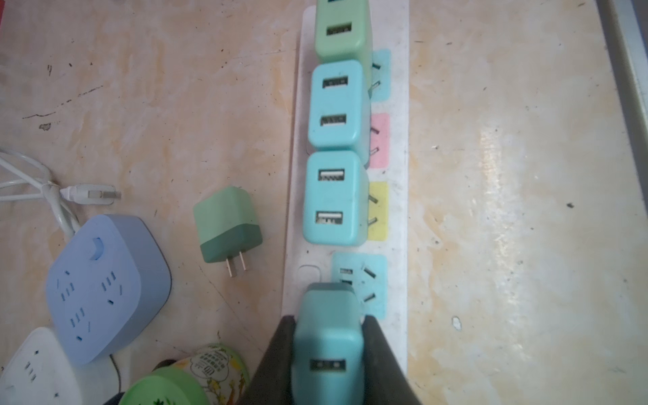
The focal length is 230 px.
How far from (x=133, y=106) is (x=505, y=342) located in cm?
38.6

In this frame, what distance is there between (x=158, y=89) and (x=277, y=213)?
19.2 centimetres

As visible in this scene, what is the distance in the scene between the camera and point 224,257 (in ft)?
0.578

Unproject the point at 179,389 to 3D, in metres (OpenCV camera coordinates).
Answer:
(-0.090, 0.106, 0.136)

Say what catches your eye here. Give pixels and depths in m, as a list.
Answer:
- free socket (365, 280): 0.136 m
- strip (397, 210): 0.136 m
- plug (327, 345): 0.076 m

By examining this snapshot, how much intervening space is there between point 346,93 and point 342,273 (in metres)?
0.095

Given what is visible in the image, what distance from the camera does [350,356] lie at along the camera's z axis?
0.246 ft

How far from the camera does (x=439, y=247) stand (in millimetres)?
155

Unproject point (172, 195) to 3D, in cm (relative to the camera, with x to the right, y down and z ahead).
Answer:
(-15.2, -0.4, 22.0)

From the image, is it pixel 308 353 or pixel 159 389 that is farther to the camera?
pixel 159 389

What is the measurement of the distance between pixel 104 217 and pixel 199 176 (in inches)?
3.32

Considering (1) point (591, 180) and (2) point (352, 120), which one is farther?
(1) point (591, 180)

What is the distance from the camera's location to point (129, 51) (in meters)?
0.263

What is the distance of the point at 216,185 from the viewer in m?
0.208

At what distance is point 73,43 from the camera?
11.51 inches

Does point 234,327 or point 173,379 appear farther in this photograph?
point 234,327

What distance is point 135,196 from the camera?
0.232 metres

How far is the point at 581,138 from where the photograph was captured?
0.143 meters
